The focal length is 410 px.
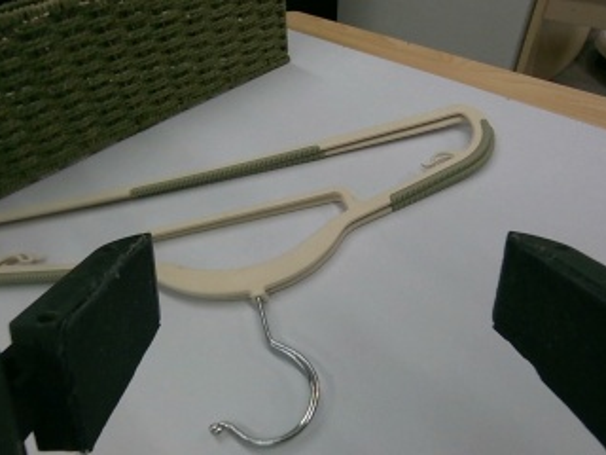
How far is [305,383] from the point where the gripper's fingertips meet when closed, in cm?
11.3

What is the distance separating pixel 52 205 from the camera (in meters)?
0.304

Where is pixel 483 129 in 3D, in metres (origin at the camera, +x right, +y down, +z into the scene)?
(0.139, -0.075, 0.320)

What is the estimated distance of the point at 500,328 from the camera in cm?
9.9

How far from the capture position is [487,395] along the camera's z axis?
0.193m

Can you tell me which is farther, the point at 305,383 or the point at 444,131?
the point at 444,131

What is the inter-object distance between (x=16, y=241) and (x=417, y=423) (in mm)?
285

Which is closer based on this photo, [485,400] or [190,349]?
[485,400]

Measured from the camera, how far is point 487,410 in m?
0.188

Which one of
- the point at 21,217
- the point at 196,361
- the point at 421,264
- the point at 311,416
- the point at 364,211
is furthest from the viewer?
the point at 21,217

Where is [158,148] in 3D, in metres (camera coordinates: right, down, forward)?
(-0.127, -0.069, 0.356)

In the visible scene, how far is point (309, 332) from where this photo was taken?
0.726 ft

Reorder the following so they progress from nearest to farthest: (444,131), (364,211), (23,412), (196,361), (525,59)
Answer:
(23,412) → (196,361) → (364,211) → (444,131) → (525,59)

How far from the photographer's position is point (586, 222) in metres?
0.264

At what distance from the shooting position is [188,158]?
34.3cm

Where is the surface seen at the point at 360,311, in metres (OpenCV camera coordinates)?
(0.032, 0.047, 0.229)

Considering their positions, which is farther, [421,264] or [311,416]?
[421,264]

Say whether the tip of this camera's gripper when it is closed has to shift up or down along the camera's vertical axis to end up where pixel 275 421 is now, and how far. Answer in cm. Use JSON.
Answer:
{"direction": "down", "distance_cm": 8.4}

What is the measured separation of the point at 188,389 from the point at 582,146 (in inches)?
12.80

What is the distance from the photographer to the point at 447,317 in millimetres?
223

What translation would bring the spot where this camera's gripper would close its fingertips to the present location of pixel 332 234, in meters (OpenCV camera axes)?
(0.013, -0.002, 0.150)

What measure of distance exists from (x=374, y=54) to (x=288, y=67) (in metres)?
0.115

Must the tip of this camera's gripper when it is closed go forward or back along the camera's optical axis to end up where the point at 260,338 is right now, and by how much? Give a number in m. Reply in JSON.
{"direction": "forward", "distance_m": 0.108}

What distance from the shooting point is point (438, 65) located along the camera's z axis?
471 millimetres

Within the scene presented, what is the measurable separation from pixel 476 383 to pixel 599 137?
0.797 feet

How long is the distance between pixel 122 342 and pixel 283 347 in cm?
14.3

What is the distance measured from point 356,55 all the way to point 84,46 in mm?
276
